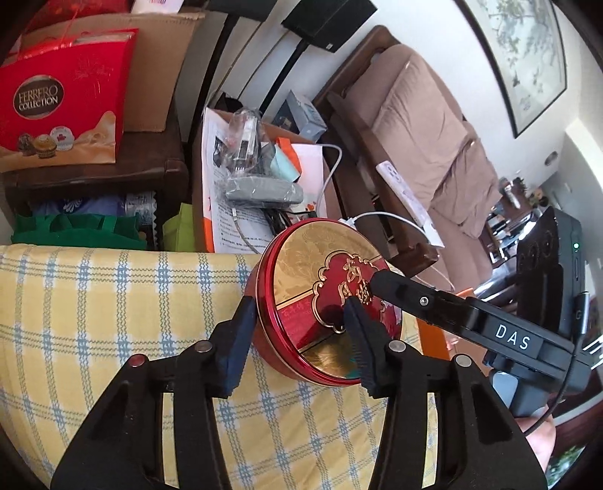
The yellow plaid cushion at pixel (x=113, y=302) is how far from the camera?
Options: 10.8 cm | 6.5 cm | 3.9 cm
10.8 cm
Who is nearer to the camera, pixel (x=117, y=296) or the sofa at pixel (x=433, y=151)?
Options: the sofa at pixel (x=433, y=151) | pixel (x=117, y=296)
pixel (x=117, y=296)
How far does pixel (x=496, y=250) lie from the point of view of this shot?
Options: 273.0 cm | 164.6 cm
164.6 cm
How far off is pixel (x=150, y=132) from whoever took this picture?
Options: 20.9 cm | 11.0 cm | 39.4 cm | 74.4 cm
39.4 cm
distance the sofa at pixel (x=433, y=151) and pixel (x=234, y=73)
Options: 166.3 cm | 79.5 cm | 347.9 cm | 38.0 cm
79.5 cm
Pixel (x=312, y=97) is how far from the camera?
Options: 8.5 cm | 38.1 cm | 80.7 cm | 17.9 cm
80.7 cm
